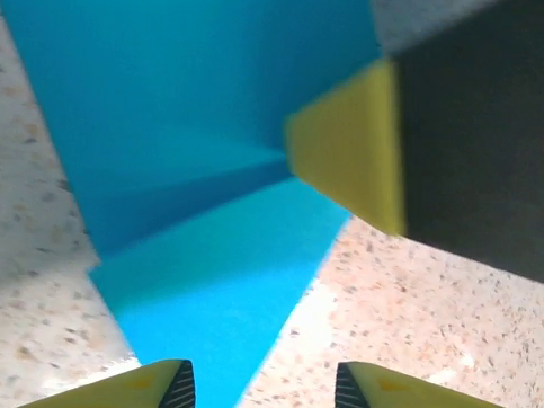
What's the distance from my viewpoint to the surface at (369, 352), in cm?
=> about 18.5 centimeters
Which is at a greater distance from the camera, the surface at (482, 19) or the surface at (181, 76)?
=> the surface at (181, 76)
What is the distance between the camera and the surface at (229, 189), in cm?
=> about 14.9 centimeters
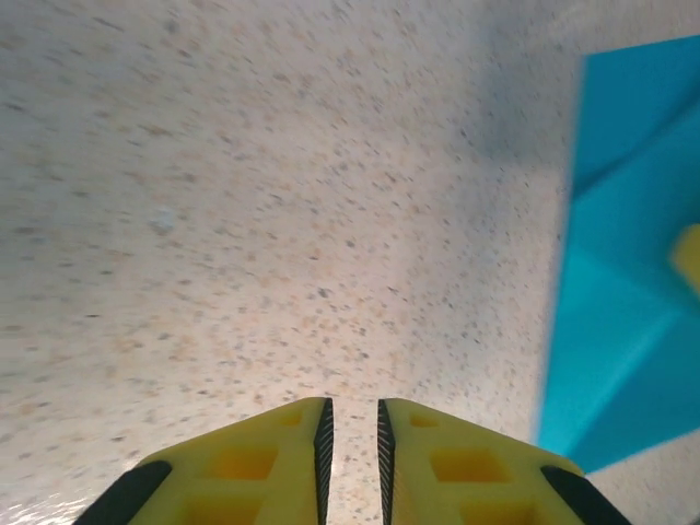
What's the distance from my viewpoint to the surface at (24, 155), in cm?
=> about 13.0 centimeters
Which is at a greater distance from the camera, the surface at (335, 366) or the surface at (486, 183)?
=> the surface at (486, 183)
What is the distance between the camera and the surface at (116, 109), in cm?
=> about 14.4 centimeters
